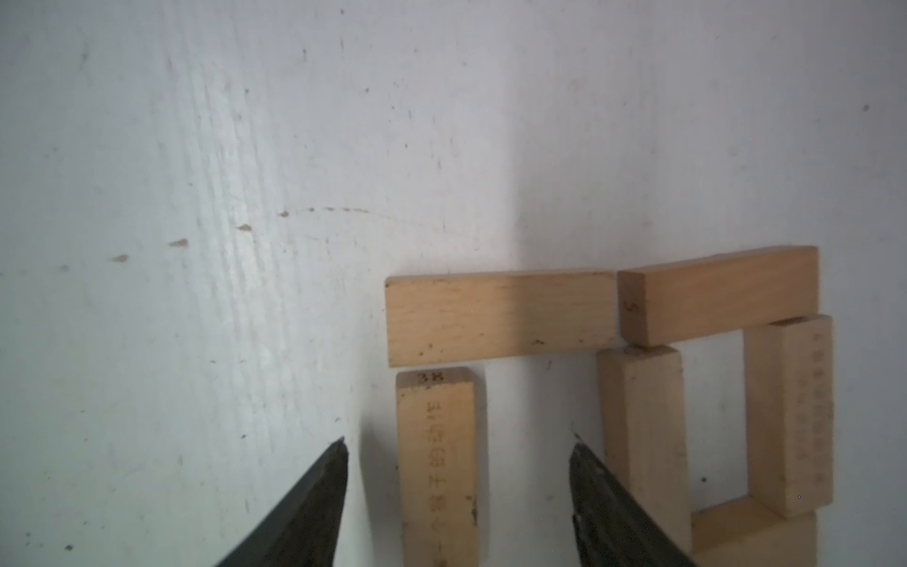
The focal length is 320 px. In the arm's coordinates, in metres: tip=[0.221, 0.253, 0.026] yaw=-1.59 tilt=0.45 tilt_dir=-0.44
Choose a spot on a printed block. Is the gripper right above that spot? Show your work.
Printed block: at (436, 467)
Spot straight below the gripper: (449, 452)
Offset right in the picture ≈ -0.004 m
Offset up in the picture ≈ -0.004 m
Picture right, in the arm's axes = (cos(yaw), sin(yaw)) = (cos(-1.59), sin(-1.59)) = (-0.019, -1.000)
Picture up, in the arm's axes = (-sin(yaw), cos(yaw)) = (1.000, -0.019)
Move = offset right × picture right + offset up × picture up = -0.004 × (-0.019, -1.000) + (-0.004) × (1.000, -0.019) = (-0.004, 0.004) m
Target = tip + move = (0.221, 0.253) + (-0.004, 0.004) = (0.217, 0.257) m
Length of the move = √((-0.004)² + 0.004²) = 0.006 m
Lined up (within 0.02 m)? 0.006 < 0.02, so yes
